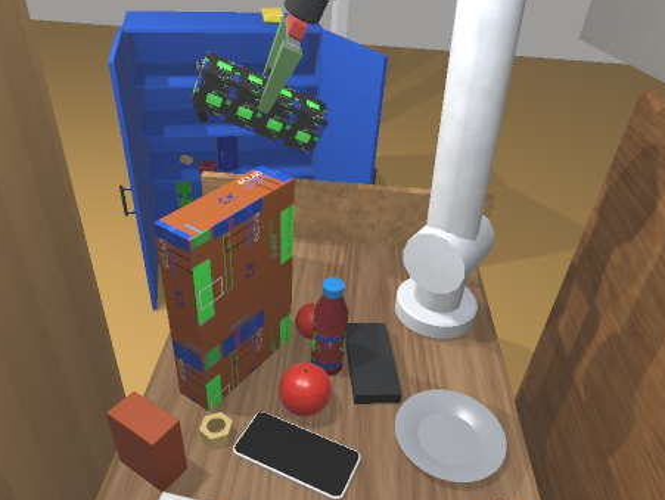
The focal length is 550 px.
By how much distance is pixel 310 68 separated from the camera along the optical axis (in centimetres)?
197.6

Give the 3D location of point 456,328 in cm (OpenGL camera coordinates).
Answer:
(20.0, -12.7, -89.0)

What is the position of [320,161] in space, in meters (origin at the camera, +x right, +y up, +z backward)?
(-0.043, 0.314, -1.991)

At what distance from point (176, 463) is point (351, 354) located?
0.986 ft

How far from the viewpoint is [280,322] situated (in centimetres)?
83.3

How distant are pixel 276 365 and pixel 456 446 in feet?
0.94

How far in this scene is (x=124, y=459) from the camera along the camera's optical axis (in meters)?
0.67

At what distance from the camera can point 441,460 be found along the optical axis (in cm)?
70.8

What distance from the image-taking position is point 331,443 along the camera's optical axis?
0.71m

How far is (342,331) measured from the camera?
0.78 metres

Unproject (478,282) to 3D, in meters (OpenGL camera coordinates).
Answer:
(0.274, -0.062, -1.036)

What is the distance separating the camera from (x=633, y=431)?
855mm

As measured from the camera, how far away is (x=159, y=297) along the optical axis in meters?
1.94

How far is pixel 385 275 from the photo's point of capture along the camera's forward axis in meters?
1.04
